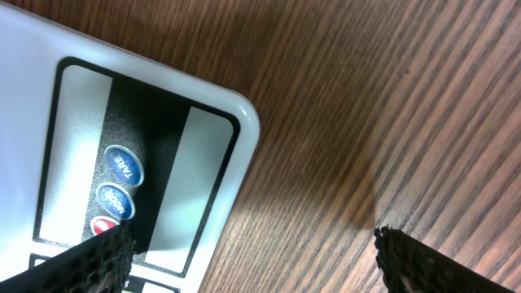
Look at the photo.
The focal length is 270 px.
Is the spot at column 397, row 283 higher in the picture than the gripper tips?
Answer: No.
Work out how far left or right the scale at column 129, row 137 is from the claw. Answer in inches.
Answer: In the left-right direction, the scale at column 129, row 137 is displaced from the claw by 1.6 in to the left.
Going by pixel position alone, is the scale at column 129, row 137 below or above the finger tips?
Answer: In the image, the scale at column 129, row 137 is above the finger tips.
